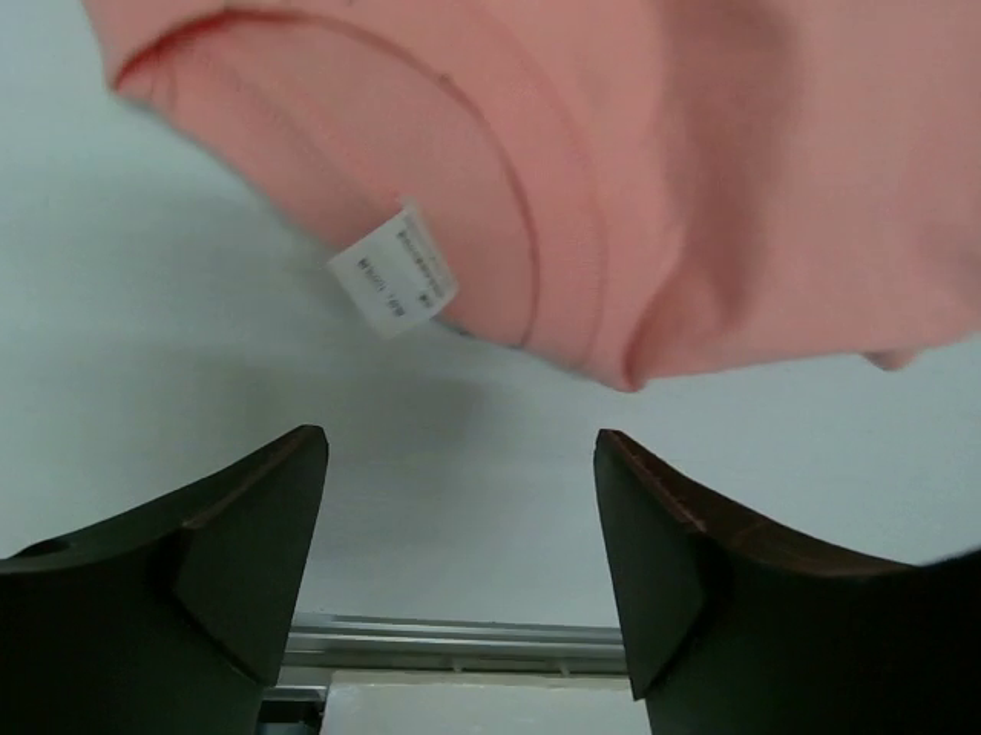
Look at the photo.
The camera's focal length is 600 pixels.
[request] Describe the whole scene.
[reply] A pink cloth item, with a curved seam and a small white printed tag, is spread across the top of a pale, smooth surface. Two dark gripper fingers reach in from the lower left and lower right, with nothing held between them. A metallic strip runs along the bottom edge of the surface.
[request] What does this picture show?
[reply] A piece of pink fabric with a small white tag lies on a pale surface in front of two dark gripper fingers.
[request] How wide do my fingers need to spread to hold the white label seen at (396,287)? A rough figure will do. Tell me briefly.
[reply] Maybe 3 cm.
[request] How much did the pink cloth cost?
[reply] The photo can't show that.
